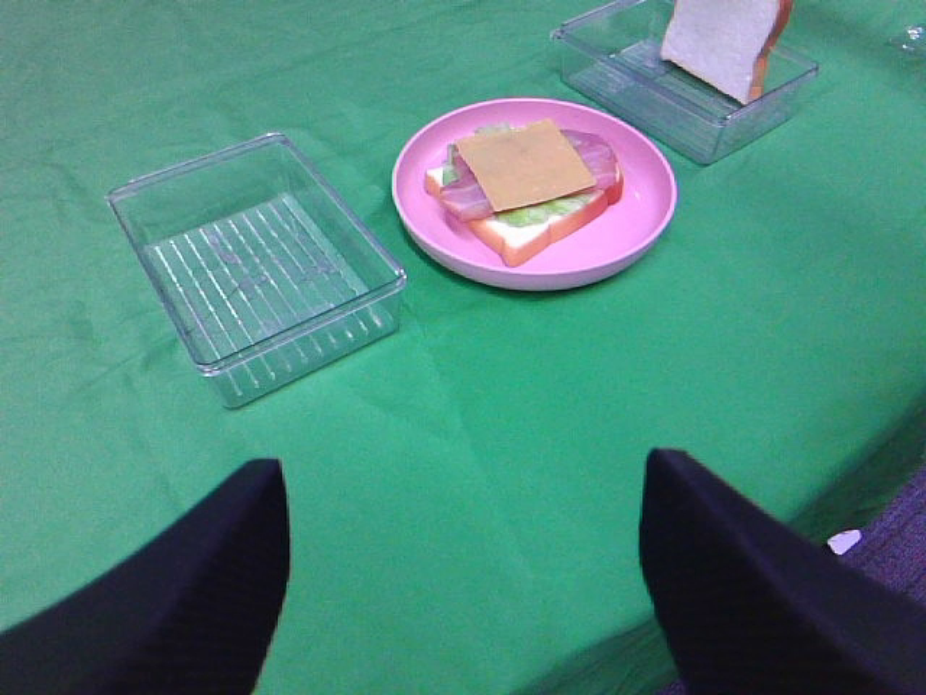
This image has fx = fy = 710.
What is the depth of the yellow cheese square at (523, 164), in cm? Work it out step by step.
Physical span ≈ 8.1 cm
Edge pixels: (475, 175), (577, 153)
Span in the image = sqrt((577 - 475)^2 + (175 - 153)^2) = 104 px
Depth = focal length * physical span / span in the image = 710 * 8.1 / 104 = 55.3 cm
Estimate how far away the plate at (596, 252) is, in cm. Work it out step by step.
Physical span ≈ 20.8 cm
Edge pixels: (392, 194), (676, 194)
Span in the image = 676 - 392 = 284 px
Depth = focal length * physical span / span in the image = 710 * 20.8 / 284 = 52.0 cm
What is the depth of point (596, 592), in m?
0.36
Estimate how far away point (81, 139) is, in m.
0.63
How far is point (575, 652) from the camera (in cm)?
34.5
